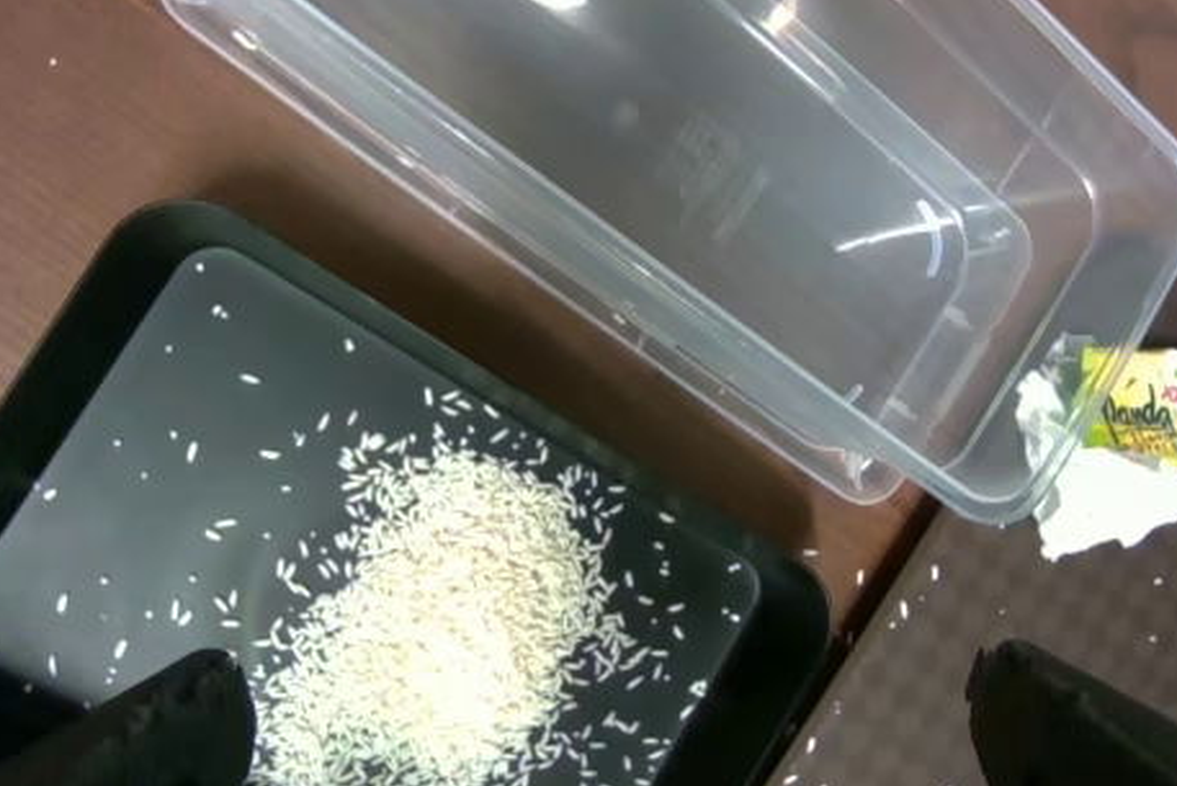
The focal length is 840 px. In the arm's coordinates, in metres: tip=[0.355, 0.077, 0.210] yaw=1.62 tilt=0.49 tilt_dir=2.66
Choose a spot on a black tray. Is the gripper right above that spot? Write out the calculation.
Black tray: pixel (204, 305)
Spot straight below the gripper: (445, 468)
Gap right in the image ≈ -0.079 m
Gap up in the image ≈ 0.057 m
Image right, in the arm's axes = (cos(yaw), sin(yaw)) = (cos(1.62), sin(1.62)) = (-0.049, 0.999)
Image up, in the arm's axes = (-sin(yaw), cos(yaw)) = (-0.999, -0.049)
Move = gap right · image right + gap up · image up = -0.079 · (-0.049, 0.999) + 0.057 · (-0.999, -0.049) = (-0.053, -0.082) m
Target = tip + move = (0.355, 0.077) + (-0.053, -0.082) = (0.302, -0.005) m
Distance to move = √((-0.053)² + (-0.082)²) = 0.098 m
Lined up (within 0.02 m)? 0.098 ≥ 0.02, so no
